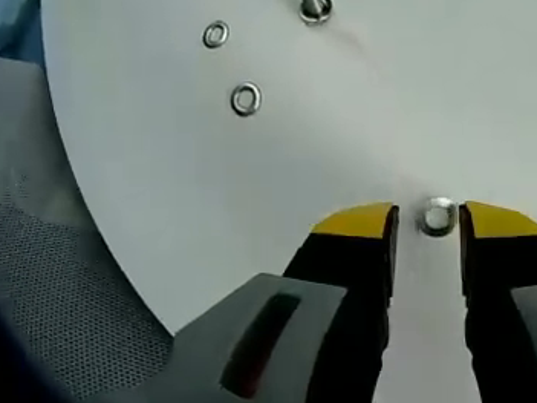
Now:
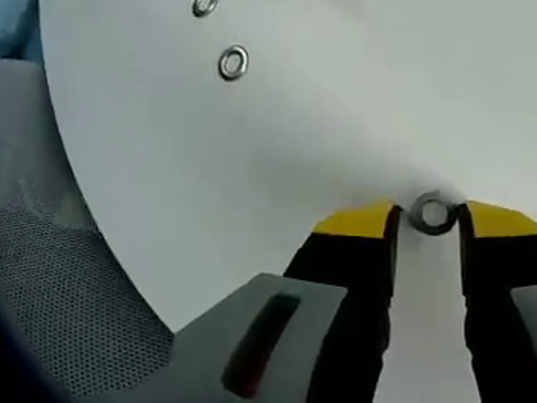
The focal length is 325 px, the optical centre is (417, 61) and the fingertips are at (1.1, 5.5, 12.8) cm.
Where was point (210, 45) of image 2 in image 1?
[221, 77]
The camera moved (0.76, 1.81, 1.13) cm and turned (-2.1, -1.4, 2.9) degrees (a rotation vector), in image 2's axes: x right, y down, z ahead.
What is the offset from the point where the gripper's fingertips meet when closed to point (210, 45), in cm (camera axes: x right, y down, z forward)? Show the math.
In image 1: (221, 77)
Lens distortion: too large to triangulate
Depth ≈ 15.4 cm
Right of the camera ≈ -11.6 cm
Down from the camera ≈ -0.9 cm
From the fingertips = (right, down, depth) - fingertips = (-11.6, -0.9, 15.4) - (1.1, 5.5, 12.8) = (-12.7, -6.4, 2.6) cm
Between the fingers? no
